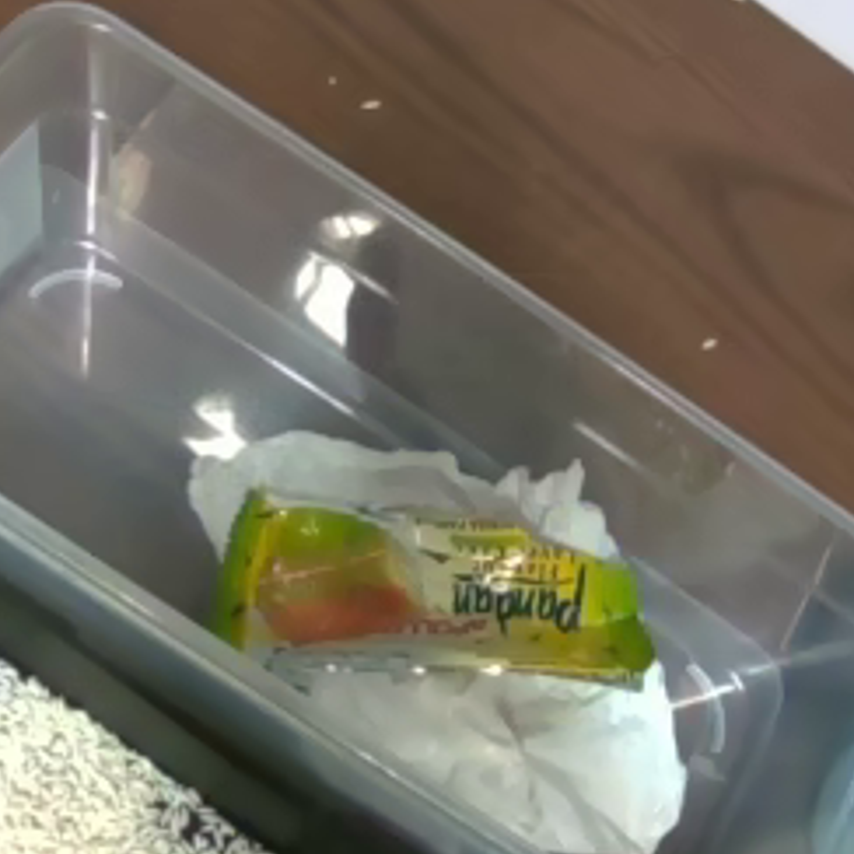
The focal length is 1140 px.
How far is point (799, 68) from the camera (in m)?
0.501
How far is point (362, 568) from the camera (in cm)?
34.6
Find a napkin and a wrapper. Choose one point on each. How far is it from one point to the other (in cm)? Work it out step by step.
Napkin: pixel (572, 729), depth ≈ 36.0 cm
Wrapper: pixel (435, 596), depth ≈ 35.0 cm
Difference across the image ≈ 6.1 cm
Depth difference = 36.0 − 35.0 = 1.0 cm
Total distance = √(difference across the image² + depth difference²) = √(6.1² + 1.0²) = 6.2 cm
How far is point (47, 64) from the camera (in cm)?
31.0
